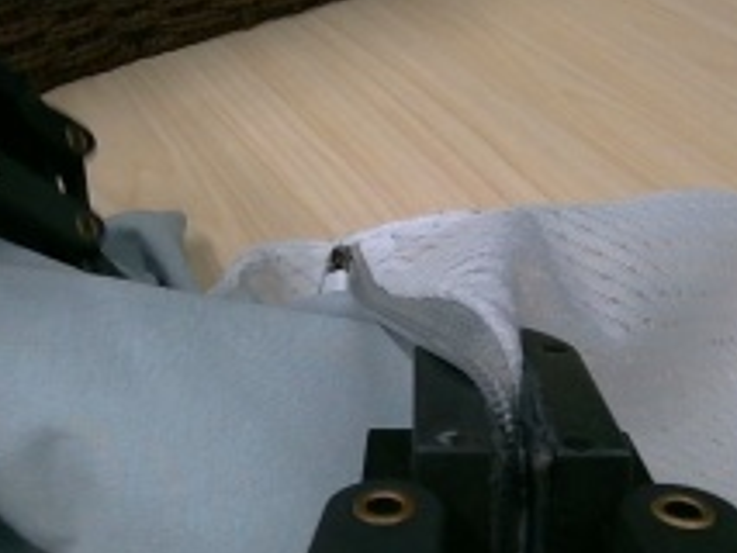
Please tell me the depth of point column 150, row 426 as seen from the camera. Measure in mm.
140 millimeters
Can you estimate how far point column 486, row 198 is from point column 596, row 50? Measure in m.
0.117 meters
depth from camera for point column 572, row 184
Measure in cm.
28.9 centimeters
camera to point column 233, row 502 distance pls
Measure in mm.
131 millimeters
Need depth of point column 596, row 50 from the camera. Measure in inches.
13.8 inches
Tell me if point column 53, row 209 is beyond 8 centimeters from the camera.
yes
